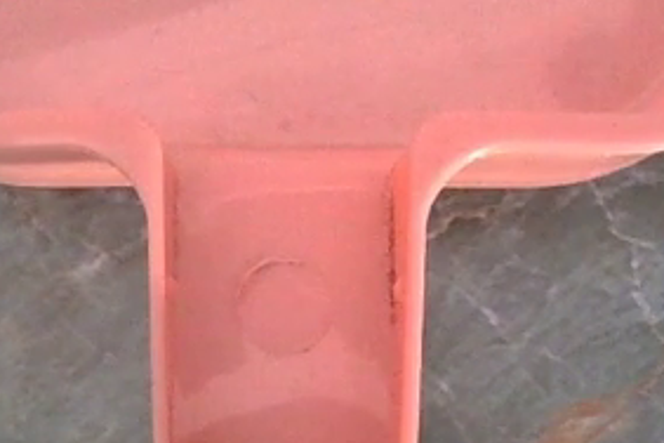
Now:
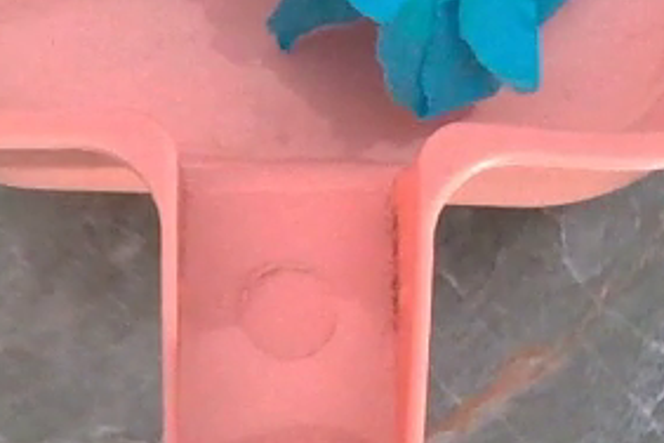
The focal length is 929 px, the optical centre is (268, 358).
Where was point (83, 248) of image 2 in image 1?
[34, 264]
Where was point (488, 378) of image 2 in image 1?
[530, 440]
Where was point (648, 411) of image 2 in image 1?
out of view
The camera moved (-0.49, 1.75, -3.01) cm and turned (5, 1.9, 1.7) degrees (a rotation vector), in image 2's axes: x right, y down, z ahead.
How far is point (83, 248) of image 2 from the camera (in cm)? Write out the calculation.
Match in image 1: (34, 264)
Lens distortion: small
With the camera's turn undone = (34, 264) rotated by (-5, -1.9, -1.7) degrees = (1, 352)
Parallax in y = 352 - 248 = 104 px
Pixels from centre = 352 - 358 = -6 px
Depth = (focal length · move down - pixels from centre · move ahead) / parallax = (929 · 1.75 - (-6) · (-3.01)) / 104 = (1625.75 - 18.06) / 104 = 1607.69 / 104 = 15.5 cm
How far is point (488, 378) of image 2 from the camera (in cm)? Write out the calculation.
Match in image 1: (530, 440)
Lens distortion: small
With the camera's turn undone = (530, 440) rotated by (-5, -1.9, -1.7) degrees = (503, 514)
Parallax in y = 514 - 378 = 136 px
Pixels from centre = 514 - 358 = 156 px
Depth = (focal length · move down - pixels from centre · move ahead) / parallax = (929 · 1.75 - 156 · (-3.01)) / 136 = (1625.75 - (-469.56)) / 136 = 2095.31 / 136 = 15.4 cm
